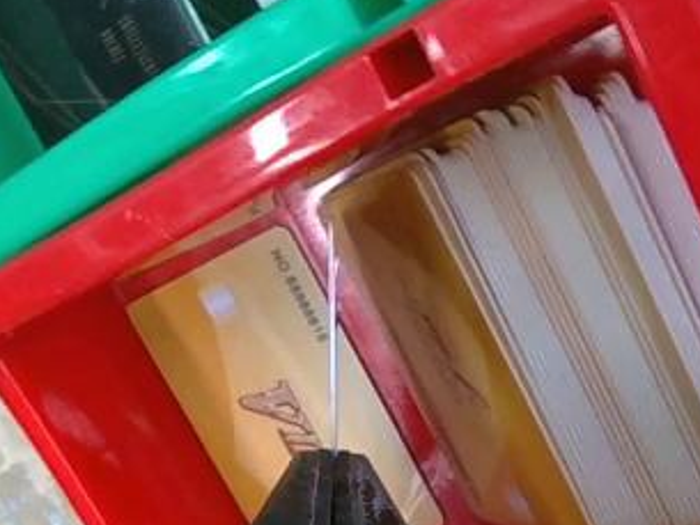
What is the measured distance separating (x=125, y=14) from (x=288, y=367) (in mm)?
92

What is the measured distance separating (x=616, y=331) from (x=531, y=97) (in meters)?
0.043

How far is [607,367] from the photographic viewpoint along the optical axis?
0.523ft

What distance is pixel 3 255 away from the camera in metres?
0.151

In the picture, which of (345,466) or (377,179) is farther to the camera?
(377,179)

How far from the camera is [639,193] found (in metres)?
0.137

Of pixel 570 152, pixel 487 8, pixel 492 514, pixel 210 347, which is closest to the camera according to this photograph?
pixel 487 8

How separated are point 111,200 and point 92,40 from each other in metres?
0.092

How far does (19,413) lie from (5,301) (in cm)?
6.3

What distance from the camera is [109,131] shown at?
0.454 feet

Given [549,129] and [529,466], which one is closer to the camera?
[549,129]

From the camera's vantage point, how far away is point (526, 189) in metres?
0.156

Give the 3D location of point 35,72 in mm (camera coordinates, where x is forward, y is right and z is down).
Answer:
(229, -78, -47)

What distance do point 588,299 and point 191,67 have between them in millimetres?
77

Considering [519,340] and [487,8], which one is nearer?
[487,8]

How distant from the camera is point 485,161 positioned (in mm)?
157

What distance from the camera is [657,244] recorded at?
139 millimetres

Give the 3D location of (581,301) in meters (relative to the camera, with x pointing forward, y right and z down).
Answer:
(0.158, 0.040, 0.007)

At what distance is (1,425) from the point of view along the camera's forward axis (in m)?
0.271

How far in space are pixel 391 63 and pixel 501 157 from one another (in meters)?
0.041

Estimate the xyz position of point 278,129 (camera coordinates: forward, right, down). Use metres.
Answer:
(0.127, -0.010, -0.018)

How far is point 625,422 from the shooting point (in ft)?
0.527

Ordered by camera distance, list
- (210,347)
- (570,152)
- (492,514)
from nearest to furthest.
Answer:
(570,152), (492,514), (210,347)
